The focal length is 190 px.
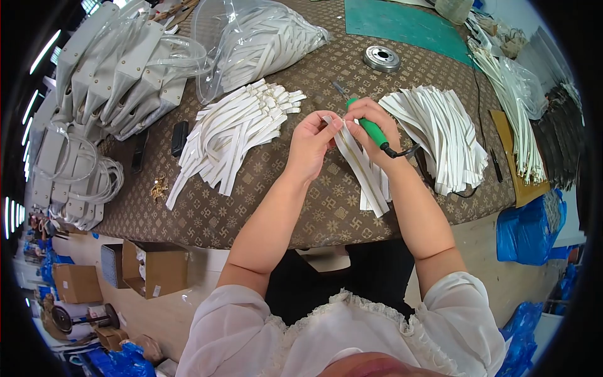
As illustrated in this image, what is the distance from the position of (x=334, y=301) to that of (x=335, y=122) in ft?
0.931

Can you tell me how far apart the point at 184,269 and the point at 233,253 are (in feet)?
3.958

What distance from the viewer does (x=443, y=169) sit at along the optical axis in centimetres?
31.6

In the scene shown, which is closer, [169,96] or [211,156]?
[211,156]

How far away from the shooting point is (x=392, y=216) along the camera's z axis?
0.355 m

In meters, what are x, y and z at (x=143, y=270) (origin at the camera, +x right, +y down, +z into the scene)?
(-1.108, 0.594, 0.947)

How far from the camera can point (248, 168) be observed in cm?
42.1

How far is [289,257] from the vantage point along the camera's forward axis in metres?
0.595

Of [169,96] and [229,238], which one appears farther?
[169,96]

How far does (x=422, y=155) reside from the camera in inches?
14.51

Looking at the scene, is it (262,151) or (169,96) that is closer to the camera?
(262,151)

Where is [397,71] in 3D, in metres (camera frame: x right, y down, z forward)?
(0.294, -0.342, 0.437)

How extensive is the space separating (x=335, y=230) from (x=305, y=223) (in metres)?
0.060

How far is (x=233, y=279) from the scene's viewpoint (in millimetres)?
294

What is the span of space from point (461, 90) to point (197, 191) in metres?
0.840

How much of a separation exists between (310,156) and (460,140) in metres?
0.358

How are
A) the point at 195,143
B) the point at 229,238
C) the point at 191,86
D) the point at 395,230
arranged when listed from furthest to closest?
1. the point at 191,86
2. the point at 195,143
3. the point at 229,238
4. the point at 395,230

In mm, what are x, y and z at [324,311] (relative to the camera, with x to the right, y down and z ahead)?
(41, 190, 248)

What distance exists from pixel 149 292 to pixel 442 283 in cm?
136.0

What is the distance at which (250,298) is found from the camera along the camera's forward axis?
24.6 cm

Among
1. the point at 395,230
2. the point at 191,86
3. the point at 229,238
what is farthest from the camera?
the point at 191,86

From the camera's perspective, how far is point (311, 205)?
383mm

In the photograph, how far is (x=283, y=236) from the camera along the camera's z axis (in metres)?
0.325
